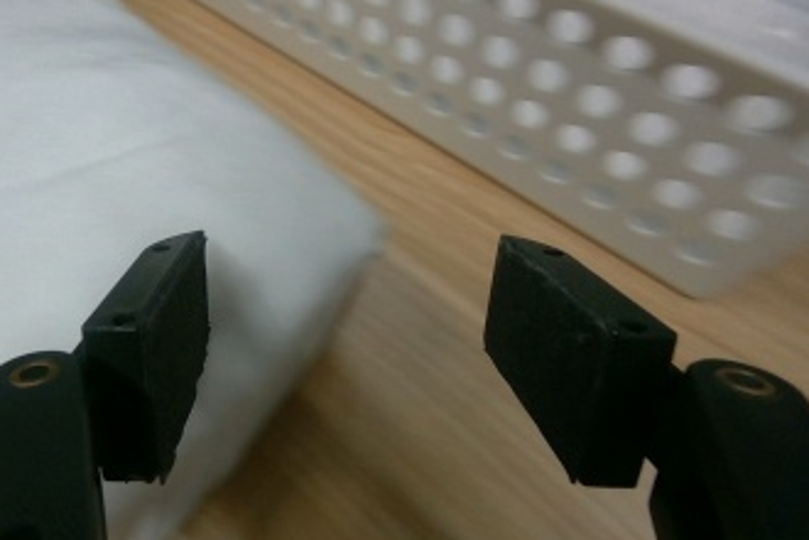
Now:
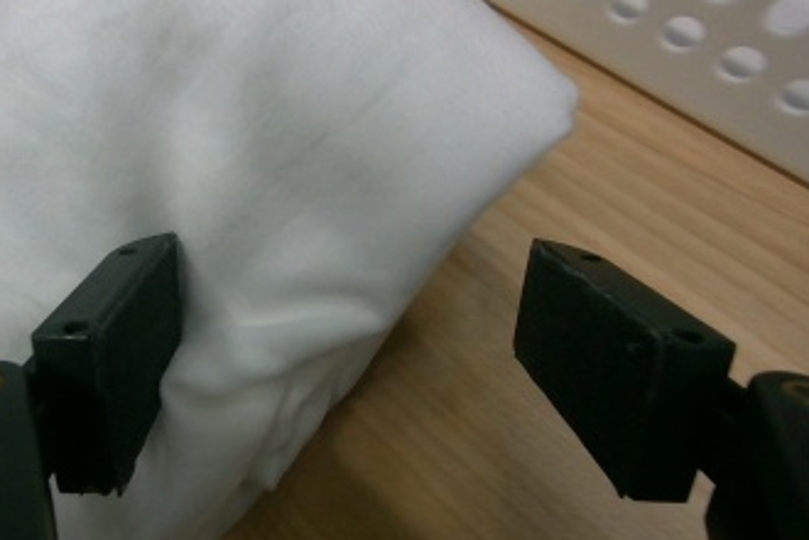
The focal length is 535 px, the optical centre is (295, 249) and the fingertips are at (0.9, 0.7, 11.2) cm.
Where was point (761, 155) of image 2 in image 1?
[630, 263]
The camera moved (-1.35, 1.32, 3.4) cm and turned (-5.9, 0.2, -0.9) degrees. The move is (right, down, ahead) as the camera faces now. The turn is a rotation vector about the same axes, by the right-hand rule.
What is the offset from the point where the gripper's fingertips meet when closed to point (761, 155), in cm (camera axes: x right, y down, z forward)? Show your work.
In image 1: (630, 263)
Lens distortion: small
Without the rotation = (630, 263) rotated by (5.9, -0.2, 0.9) degrees = (628, 213)
Shift in x = 628 - 761 = -133 px
Pixels from centre = 628 - 295 = 333 px
Depth = (focal length × move right - pixels from centre × move ahead) / shift = (535 × (-1.35) - 333 × 3.4) / (-133) = (-722.25 - 1132.2) / (-133) = -1854.45 / (-133) = 13.9 cm
Right of the camera = (x - centre x) × depth / focal length = (761 - 295) × 13.9 / 535 = 12.1 cm
Down from the camera = (y - centre y) × depth / focal length = (155 - 249) × 13.9 / 535 = -2.4 cm
From the fingertips = (right, down, depth) - fingertips = (12.1, -2.4, 13.9) - (0.9, 0.7, 11.2) = (11.2, -3.1, 2.7) cm
Would closing now pinch that exact spot? no
